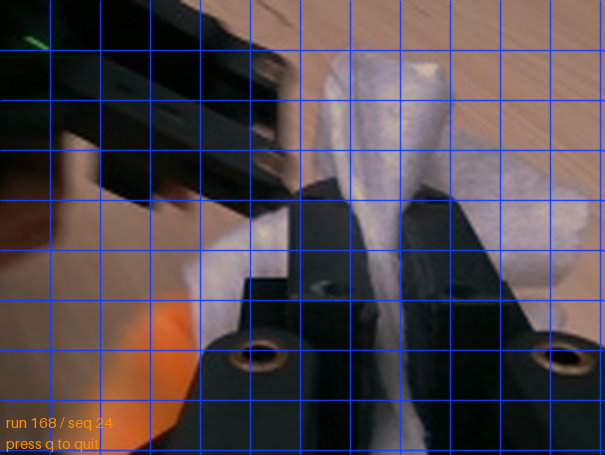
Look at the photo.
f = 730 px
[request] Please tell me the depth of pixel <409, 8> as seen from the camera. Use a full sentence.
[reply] The range from the camera to pixel <409, 8> is 45.0 centimetres.
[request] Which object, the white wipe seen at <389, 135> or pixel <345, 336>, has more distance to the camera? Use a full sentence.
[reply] From the camera's viewpoint, the farther of the white wipe seen at <389, 135> and pixel <345, 336> is the white wipe seen at <389, 135>.
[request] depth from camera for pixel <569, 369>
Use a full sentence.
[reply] The depth of pixel <569, 369> is 6.7 centimetres.
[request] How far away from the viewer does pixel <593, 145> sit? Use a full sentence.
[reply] The depth of pixel <593, 145> is 34.9 centimetres.
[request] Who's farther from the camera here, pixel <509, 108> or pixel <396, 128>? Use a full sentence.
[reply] Of pixel <509, 108> and pixel <396, 128>, the more remote from the camera is pixel <509, 108>.
